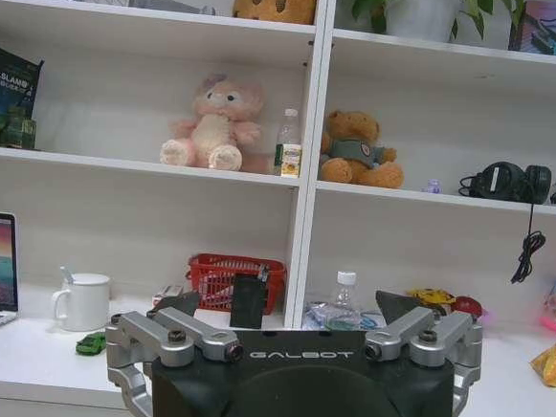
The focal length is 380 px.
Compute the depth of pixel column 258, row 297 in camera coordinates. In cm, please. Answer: about 81.9 centimeters
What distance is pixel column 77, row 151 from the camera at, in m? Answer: about 1.058 meters
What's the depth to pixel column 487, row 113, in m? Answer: about 1.098 meters
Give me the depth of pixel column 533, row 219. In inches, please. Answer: about 43.6 inches
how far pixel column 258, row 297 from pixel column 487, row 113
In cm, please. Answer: about 85.4 centimeters
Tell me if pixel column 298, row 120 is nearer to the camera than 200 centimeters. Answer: yes
